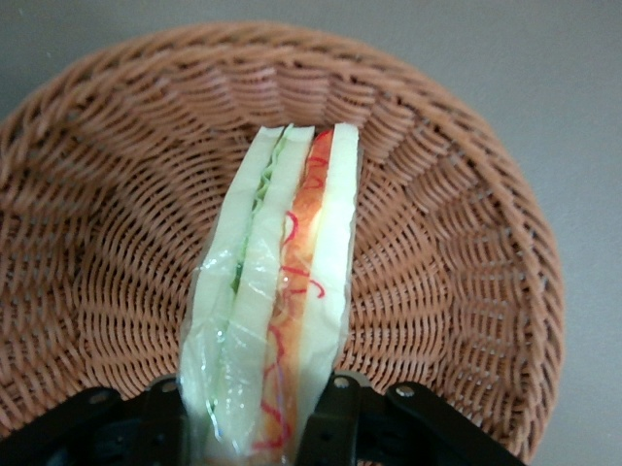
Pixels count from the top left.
What's the camera depth reading for point (106, 132)? (in cm)
17.4 cm
Depth of point (24, 320) from the viewer? (in cm)
19.6 cm
Depth estimate for the sandwich, please. (in cm)
12.5 cm
How far off is the basket seen at (457, 262) from whoever took this picture? (in cm)
20.1 cm
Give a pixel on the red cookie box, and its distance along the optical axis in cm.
No red cookie box visible
